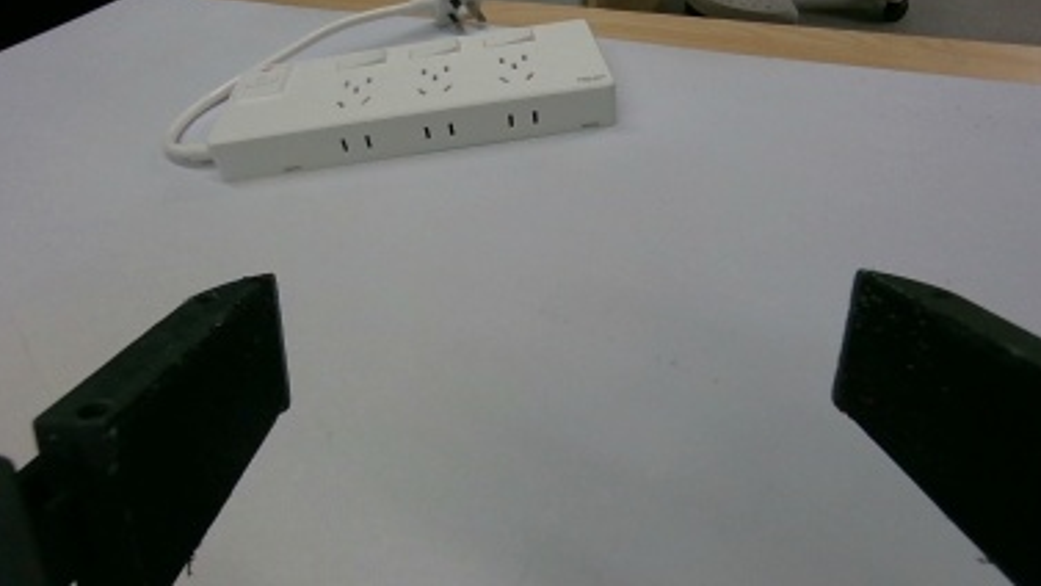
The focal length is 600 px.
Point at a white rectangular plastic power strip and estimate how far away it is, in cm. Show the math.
Pixel: (506, 84)
Opposite edges: (214, 127), (608, 70)
Apparent size = √((608 − 214)² + (127 − 70)²) = 398 px
Actual size ≈ 20.9 cm
Depth = focal length × actual size ÷ apparent size = 600 × 20.9 ÷ 398 = 31.5 cm
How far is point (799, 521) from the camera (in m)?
0.16
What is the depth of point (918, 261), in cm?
22.3
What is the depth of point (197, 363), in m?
0.07
